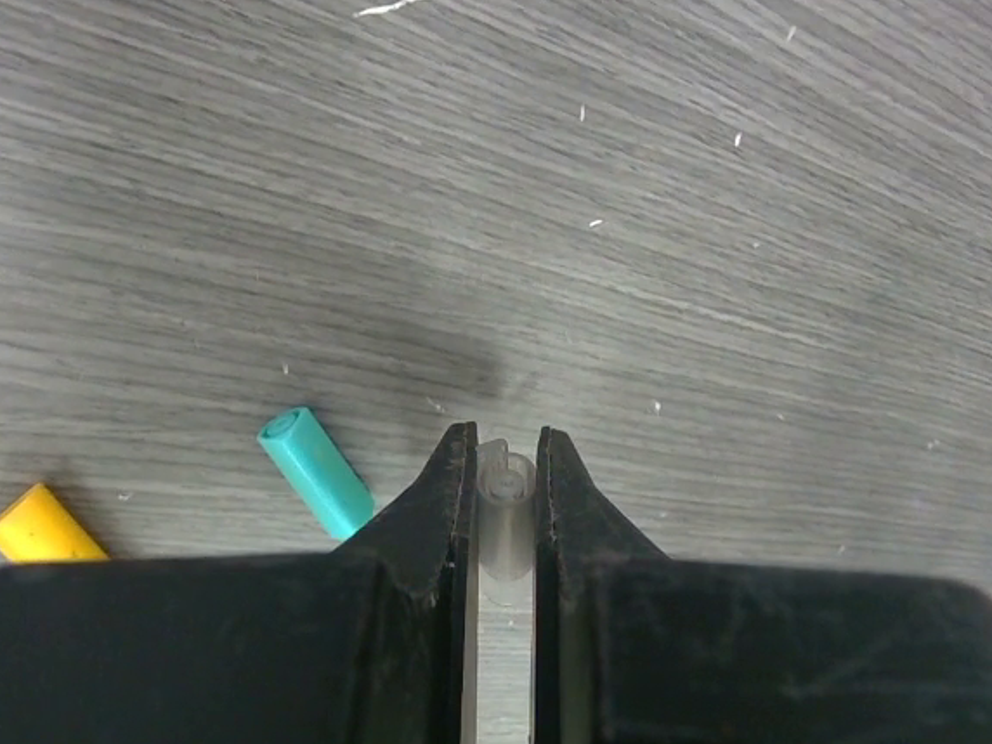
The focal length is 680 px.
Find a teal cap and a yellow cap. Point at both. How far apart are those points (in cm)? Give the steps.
Teal cap: at (297, 443), depth ≈ 14.1 cm
Yellow cap: at (35, 529), depth ≈ 12.8 cm
Offset in the image plane ≈ 4.8 cm
Depth offset = 14.1 - 12.8 = 1.3 cm
Total distance = sqrt(offset in the image plane^2 + depth offset^2) = sqrt(4.8^2 + 1.3^2) = 5.0 cm
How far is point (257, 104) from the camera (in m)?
0.13
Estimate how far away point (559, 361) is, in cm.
16.9
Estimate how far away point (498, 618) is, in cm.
18.8
